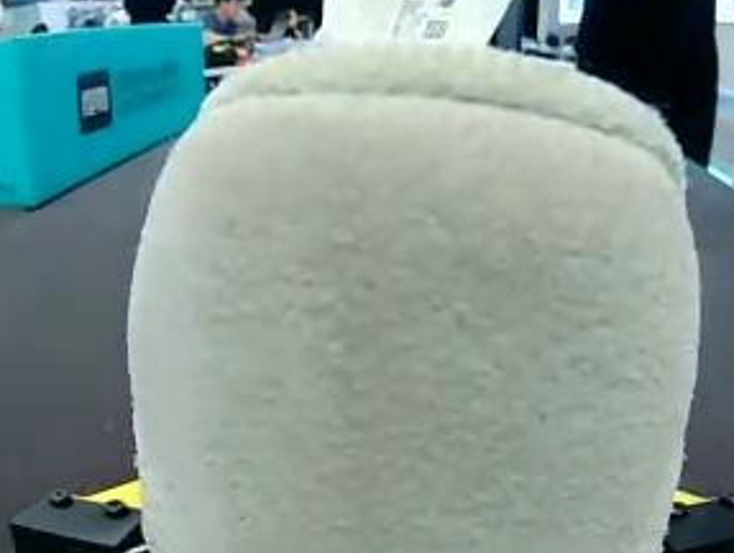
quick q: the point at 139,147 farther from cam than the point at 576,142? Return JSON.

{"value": true}

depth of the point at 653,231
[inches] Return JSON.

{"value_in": 1.9}

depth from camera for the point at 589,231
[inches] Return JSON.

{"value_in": 1.8}

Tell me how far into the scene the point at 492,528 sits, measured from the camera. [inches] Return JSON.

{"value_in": 1.8}

